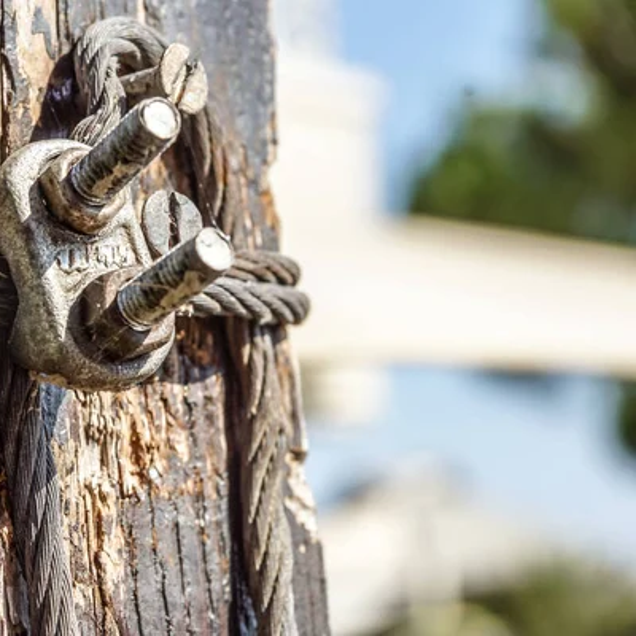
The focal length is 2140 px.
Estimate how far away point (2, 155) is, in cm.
45.4
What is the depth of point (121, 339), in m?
0.431
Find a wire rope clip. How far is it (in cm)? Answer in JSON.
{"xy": [94, 255], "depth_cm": 44.2}
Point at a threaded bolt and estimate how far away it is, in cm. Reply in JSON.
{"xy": [174, 279], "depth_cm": 40.6}
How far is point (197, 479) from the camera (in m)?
0.476
